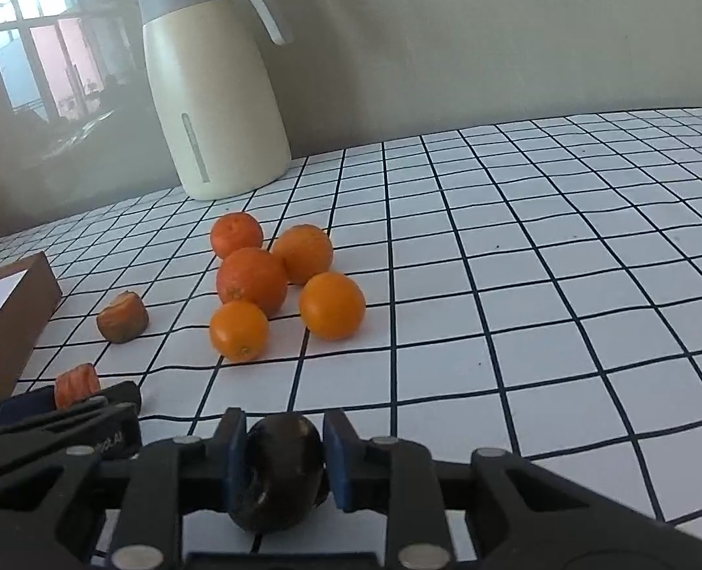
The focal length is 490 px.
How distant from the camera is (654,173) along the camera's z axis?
0.360 meters

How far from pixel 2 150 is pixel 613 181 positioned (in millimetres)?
840

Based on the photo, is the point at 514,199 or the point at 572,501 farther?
the point at 514,199

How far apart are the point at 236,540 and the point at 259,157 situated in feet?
1.396

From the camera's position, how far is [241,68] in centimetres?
46.6

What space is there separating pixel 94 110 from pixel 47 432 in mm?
617

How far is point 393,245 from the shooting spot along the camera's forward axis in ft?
1.106

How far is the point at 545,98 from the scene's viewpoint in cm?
56.4

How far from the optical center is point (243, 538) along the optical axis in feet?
0.508

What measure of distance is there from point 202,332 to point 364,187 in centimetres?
22.8

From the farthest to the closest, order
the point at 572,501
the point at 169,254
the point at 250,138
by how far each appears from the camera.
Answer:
the point at 250,138
the point at 169,254
the point at 572,501

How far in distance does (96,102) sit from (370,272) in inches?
20.97

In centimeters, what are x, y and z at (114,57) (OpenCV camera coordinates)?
(-31.5, -32.1, 56.2)

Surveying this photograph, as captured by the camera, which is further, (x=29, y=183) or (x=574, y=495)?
(x=29, y=183)

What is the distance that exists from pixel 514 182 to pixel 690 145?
22.5 cm

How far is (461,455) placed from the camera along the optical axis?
0.173 metres

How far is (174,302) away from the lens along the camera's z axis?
33.0 centimetres

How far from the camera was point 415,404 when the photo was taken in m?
0.203

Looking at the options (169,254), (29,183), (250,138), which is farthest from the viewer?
(29,183)

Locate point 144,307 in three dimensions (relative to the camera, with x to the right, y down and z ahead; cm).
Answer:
(-13.7, 1.4, 30.4)

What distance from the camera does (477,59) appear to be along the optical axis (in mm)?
549

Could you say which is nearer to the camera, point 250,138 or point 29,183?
point 250,138

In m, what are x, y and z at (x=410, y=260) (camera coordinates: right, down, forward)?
(0.038, -0.016, 0.314)
